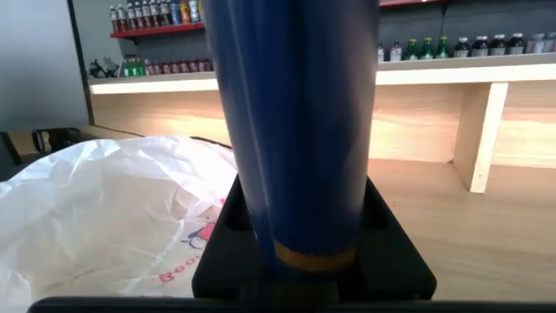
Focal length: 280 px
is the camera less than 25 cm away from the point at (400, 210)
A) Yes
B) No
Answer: B
